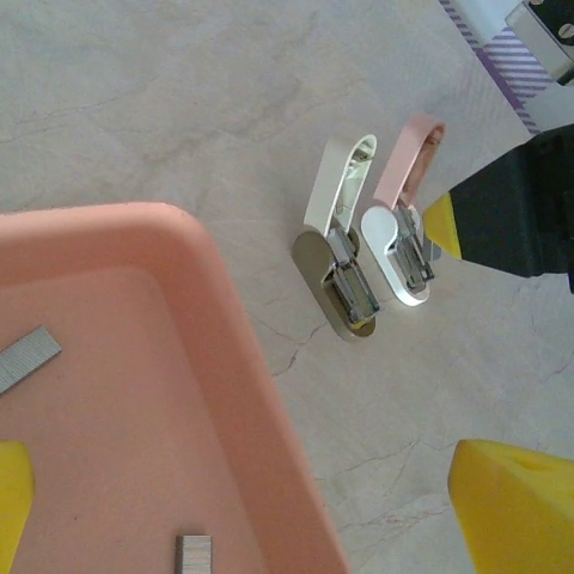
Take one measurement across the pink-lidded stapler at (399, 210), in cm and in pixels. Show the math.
Actual span ≈ 9.9 cm
Endpoints: (394, 292), (406, 124)
Span in the image = √((406 − 394)² + (292 − 124)²) = 168 px
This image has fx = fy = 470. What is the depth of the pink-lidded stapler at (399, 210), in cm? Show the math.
Distance = focal length × actual span ÷ span in the image = 470 × 9.9 ÷ 168 = 27.7 cm
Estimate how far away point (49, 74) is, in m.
0.232
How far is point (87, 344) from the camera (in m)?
0.188
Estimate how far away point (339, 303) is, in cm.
25.4
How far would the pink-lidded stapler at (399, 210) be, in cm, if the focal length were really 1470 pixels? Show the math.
Distance = focal length × actual span ÷ span in the image = 1470 × 9.9 ÷ 168 = 86.6 cm
